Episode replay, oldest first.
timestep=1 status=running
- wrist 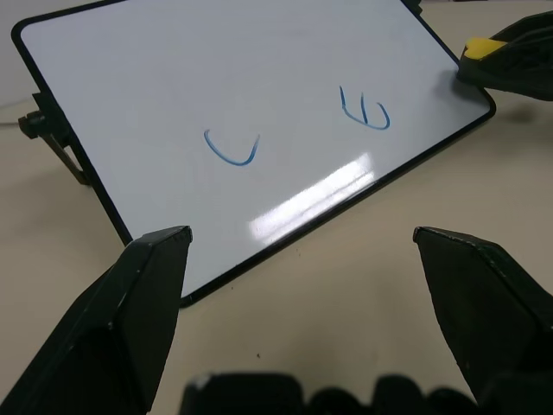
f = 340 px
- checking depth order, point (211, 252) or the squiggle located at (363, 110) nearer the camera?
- Point (211, 252).
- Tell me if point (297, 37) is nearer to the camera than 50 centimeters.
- Yes.
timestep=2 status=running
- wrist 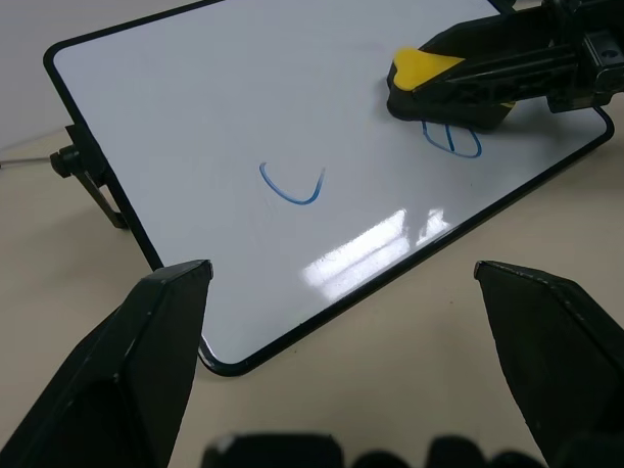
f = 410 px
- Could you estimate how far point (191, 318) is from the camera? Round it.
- 9 centimeters.
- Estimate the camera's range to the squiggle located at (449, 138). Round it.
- 23 centimeters.
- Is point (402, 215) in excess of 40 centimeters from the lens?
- No.
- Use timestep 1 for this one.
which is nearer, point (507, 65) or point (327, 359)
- Point (327, 359).
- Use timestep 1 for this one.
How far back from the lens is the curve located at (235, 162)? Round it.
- 21 centimeters.
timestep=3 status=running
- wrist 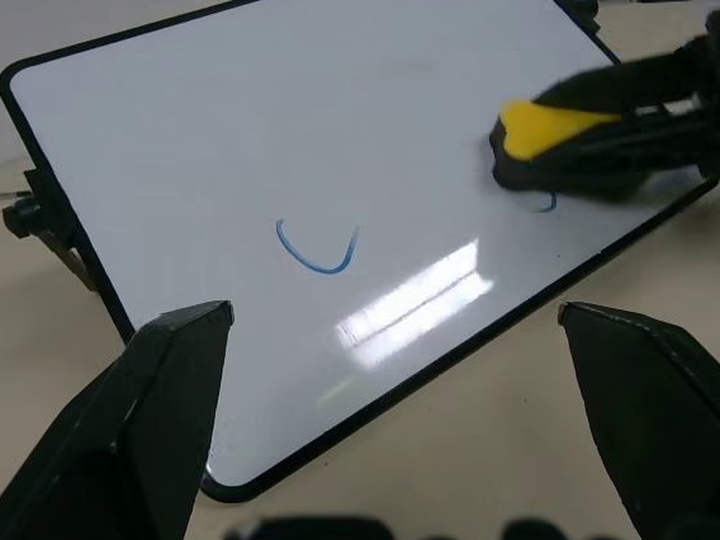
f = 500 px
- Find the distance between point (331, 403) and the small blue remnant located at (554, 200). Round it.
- 14 centimeters.
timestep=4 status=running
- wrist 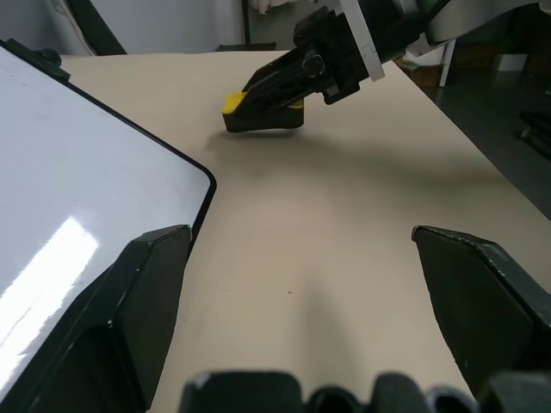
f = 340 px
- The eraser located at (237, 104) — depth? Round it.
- 28 centimeters.
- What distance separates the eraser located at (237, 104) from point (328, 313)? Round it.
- 19 centimeters.
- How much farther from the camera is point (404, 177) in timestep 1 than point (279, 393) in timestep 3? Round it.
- 6 centimeters.
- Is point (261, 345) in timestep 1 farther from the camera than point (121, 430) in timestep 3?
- Yes.
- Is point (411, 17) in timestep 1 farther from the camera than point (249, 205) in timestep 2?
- Yes.
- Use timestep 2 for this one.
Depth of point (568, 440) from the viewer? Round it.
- 7 centimeters.
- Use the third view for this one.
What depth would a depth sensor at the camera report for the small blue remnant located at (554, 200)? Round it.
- 23 centimeters.
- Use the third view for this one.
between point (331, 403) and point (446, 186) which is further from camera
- Point (446, 186).
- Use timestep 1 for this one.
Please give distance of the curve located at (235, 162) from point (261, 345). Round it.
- 10 centimeters.
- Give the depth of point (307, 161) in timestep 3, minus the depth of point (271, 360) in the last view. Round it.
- 8 centimeters.
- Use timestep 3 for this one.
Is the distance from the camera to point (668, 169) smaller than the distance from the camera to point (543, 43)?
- Yes.
